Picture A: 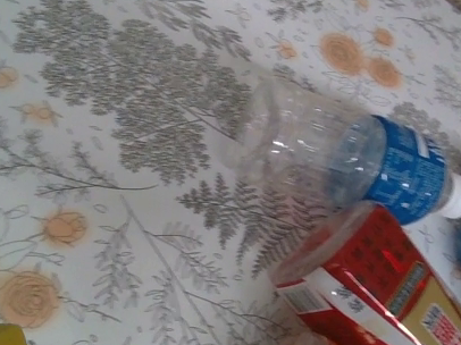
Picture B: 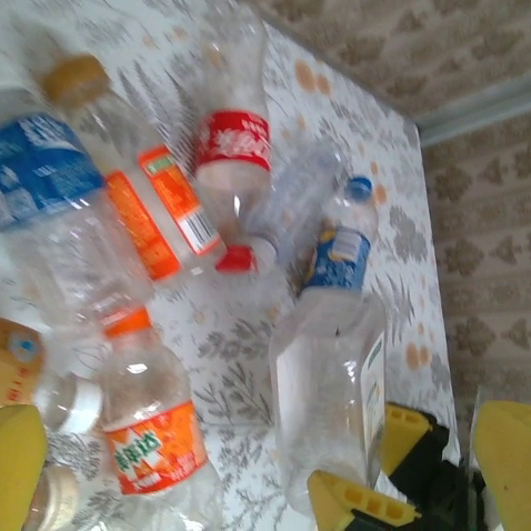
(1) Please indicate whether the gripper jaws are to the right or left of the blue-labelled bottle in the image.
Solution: right
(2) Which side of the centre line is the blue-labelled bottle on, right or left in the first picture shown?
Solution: right
